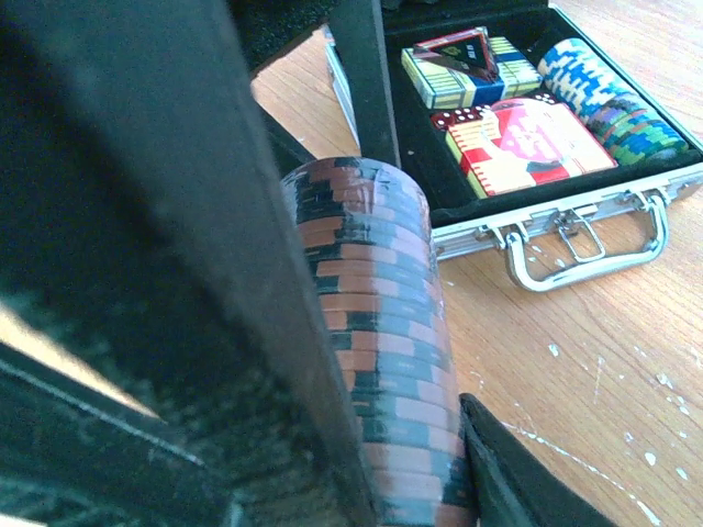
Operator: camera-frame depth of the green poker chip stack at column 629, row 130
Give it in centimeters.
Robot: 27.1 cm
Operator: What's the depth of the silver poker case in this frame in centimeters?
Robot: 24.2 cm
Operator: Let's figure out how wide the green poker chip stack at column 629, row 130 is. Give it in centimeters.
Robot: 4.9 cm
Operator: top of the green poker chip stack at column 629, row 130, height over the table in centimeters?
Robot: 4.5 cm
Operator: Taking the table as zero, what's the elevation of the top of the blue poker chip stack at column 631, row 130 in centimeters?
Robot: 4.4 cm
